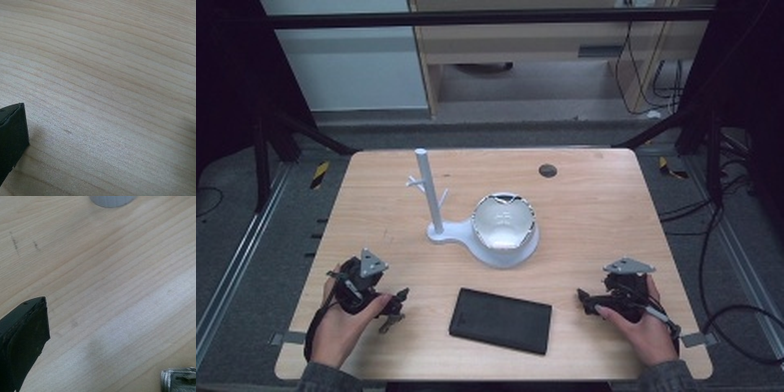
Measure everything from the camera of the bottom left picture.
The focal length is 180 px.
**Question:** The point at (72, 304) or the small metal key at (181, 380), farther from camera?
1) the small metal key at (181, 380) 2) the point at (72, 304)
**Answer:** 2) the point at (72, 304)

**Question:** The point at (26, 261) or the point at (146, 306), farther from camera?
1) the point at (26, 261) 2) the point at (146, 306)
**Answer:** 1) the point at (26, 261)

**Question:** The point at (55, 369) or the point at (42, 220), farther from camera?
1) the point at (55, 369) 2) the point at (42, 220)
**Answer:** 2) the point at (42, 220)

